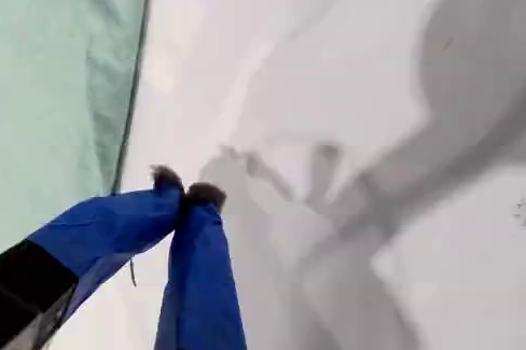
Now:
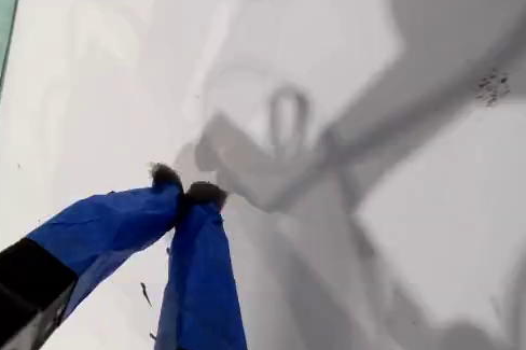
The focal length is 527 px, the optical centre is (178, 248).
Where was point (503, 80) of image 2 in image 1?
out of view
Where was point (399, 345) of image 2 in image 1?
out of view
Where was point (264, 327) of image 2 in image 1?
out of view
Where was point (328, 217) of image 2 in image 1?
[366, 300]
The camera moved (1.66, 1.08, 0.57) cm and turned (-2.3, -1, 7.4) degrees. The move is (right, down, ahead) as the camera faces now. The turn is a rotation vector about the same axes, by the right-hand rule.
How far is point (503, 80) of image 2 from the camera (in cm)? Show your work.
Same point in image 1: out of view, so can't triangulate
Depth ≈ 11.5 cm
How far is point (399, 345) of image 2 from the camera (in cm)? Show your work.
Same point in image 1: out of view, so can't triangulate
Depth ≈ 14.1 cm
